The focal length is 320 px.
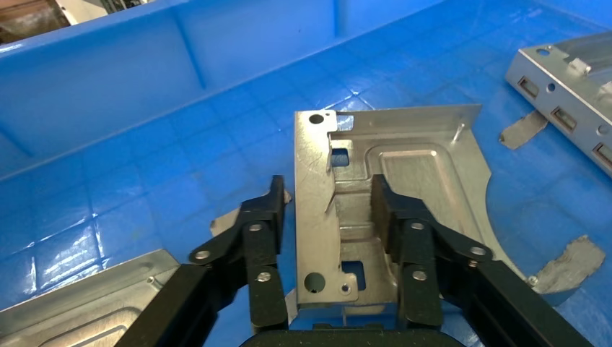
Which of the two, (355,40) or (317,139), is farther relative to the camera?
(355,40)

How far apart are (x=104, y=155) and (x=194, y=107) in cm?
7.9

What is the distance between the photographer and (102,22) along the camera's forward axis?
0.202m

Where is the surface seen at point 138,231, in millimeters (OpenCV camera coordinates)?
(-108, 35, 201)

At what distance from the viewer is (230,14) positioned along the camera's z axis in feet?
0.779

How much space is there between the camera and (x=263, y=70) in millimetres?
287

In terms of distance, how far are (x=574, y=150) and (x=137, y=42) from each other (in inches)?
12.51

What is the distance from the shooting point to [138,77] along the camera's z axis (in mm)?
234

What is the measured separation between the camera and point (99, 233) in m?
0.202

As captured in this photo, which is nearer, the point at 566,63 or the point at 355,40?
the point at 566,63

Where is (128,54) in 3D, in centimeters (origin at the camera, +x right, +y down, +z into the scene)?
(-12.5, -8.6, 21.9)

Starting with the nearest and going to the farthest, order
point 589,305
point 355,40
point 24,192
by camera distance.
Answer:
point 589,305 < point 24,192 < point 355,40

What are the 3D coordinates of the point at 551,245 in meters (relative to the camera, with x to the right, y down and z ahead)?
(0.143, 0.040, 0.182)

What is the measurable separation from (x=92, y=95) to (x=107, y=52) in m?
0.035

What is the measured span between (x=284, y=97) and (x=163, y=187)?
0.122m

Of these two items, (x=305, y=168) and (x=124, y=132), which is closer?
(x=305, y=168)

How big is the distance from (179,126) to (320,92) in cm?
12.1

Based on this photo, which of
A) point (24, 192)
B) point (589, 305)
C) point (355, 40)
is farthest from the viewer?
point (355, 40)

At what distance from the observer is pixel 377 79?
279 mm

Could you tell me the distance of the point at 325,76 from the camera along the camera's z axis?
0.284 meters

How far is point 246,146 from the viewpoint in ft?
0.787

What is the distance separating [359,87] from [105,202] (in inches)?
8.50

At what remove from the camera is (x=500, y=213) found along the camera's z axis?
0.643 feet
